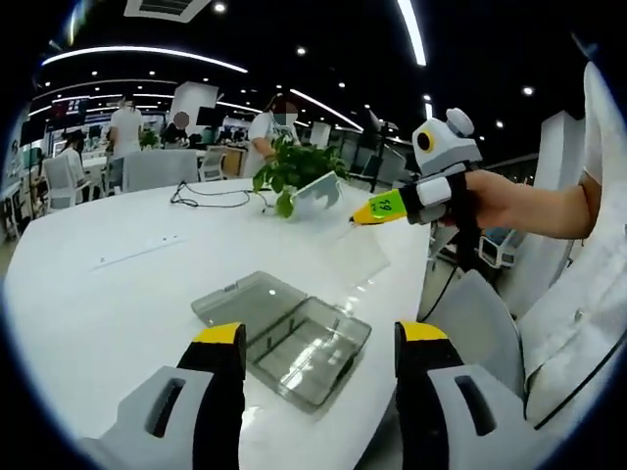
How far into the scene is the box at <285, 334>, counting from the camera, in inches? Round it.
About 11 inches.

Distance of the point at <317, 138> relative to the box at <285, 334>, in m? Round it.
About 5.47 meters.

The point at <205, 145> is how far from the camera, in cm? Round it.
About 302 centimeters.

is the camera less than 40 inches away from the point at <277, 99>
No.

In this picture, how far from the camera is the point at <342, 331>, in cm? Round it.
About 31 centimeters.

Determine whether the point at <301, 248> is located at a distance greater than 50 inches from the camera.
No.

